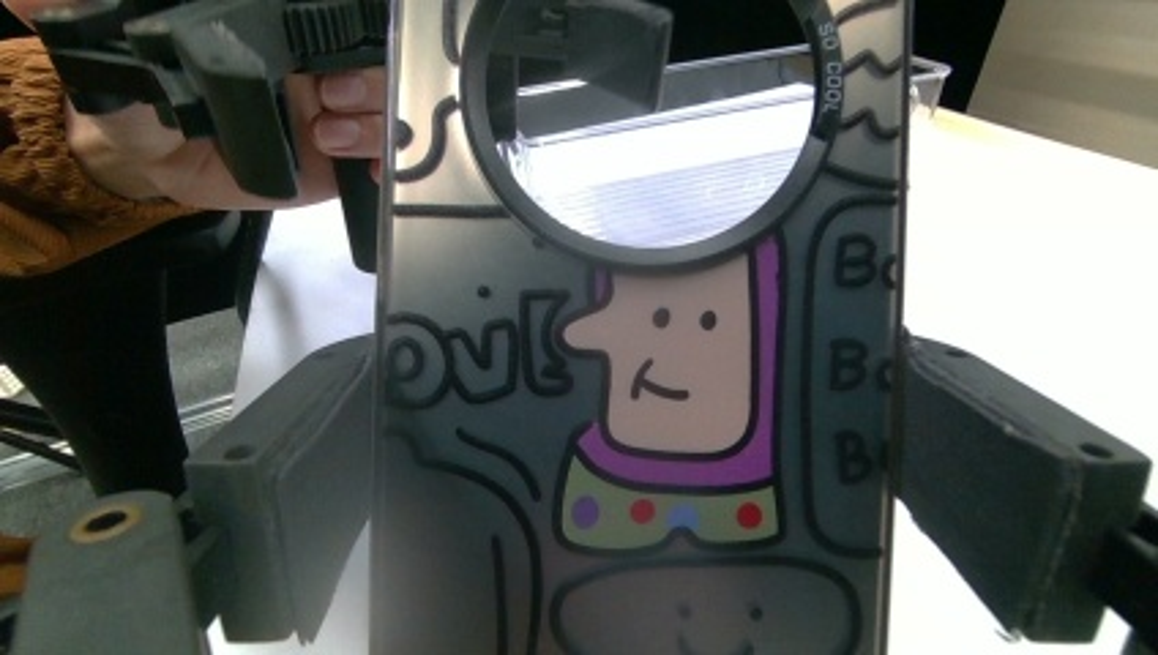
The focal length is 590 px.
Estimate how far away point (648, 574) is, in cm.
7.9
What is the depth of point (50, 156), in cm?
21.9
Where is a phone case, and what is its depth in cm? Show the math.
Pixel: (640, 252)
Opposite edges: (381, 320), (896, 334)
Span in the image = √((896 − 381)² + (334 − 320)²) = 515 px
Actual span ≈ 6.8 cm
Depth = focal length × actual span ÷ span in the image = 590 × 6.8 ÷ 515 = 7.8 cm
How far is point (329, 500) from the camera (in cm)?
7.3
